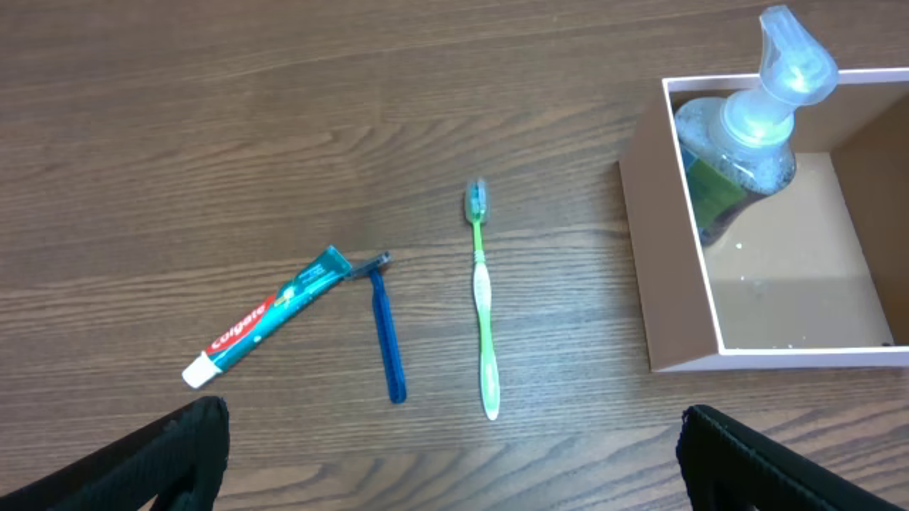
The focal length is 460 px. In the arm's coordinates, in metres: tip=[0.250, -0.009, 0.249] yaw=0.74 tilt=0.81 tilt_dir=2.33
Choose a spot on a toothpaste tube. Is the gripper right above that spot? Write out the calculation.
Toothpaste tube: pixel (327, 270)
Where the gripper would land: (462, 426)
Offset right in the image ~ -0.110 m
Offset up in the image ~ 0.118 m
Image right, in the arm's axes = (cos(yaw), sin(yaw)) = (cos(0.74), sin(0.74)) = (0.738, 0.674)
Image up, in the arm's axes = (-sin(yaw), cos(yaw)) = (-0.674, 0.738)
Move = offset right * image right + offset up * image up = -0.110 * (0.738, 0.674) + 0.118 * (-0.674, 0.738) = (-0.161, 0.013) m
New position = tip + move = (0.250, -0.009) + (-0.161, 0.013) = (0.089, 0.004) m
Distance to move = sqrt((-0.161)**2 + 0.013**2) = 0.162 m
Lined up (within 0.02 m)? 0.162 >= 0.02, so no
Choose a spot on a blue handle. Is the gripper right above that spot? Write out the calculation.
Blue handle: pixel (379, 298)
Where the gripper would land: (462, 426)
Offset right in the image ~ -0.065 m
Offset up in the image ~ 0.095 m
Image right, in the arm's axes = (cos(yaw), sin(yaw)) = (cos(0.74), sin(0.74)) = (0.738, 0.674)
Image up, in the arm's axes = (-sin(yaw), cos(yaw)) = (-0.674, 0.738)
Move = offset right * image right + offset up * image up = -0.065 * (0.738, 0.674) + 0.095 * (-0.674, 0.738) = (-0.112, 0.026) m
New position = tip + move = (0.250, -0.009) + (-0.112, 0.026) = (0.138, 0.017) m
Distance to move = sqrt((-0.112)**2 + 0.026**2) = 0.115 m
Lined up (within 0.02 m)? 0.115 >= 0.02, so no
